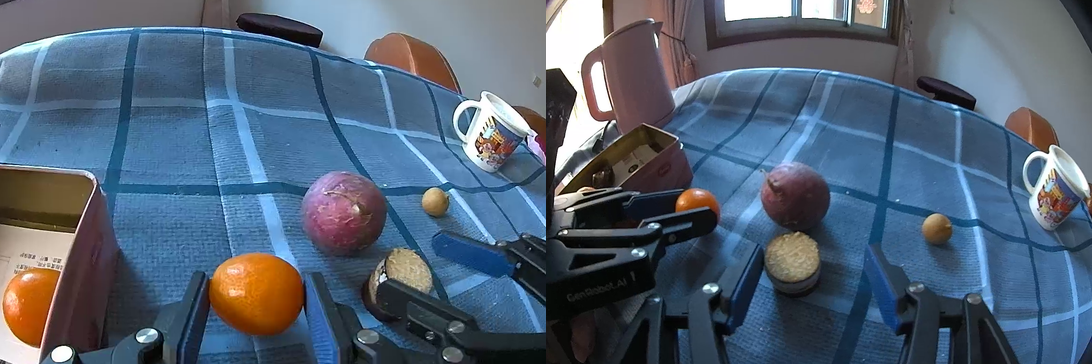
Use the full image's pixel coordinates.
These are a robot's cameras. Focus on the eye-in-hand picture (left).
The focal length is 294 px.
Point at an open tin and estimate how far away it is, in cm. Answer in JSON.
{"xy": [13, 174], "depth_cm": 10.6}
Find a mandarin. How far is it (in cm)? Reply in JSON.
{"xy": [257, 293], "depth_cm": 10.7}
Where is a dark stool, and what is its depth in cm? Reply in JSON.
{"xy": [280, 28], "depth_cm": 169.6}
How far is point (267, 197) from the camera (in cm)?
19.7
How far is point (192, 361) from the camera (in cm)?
8.0
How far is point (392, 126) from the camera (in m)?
0.335
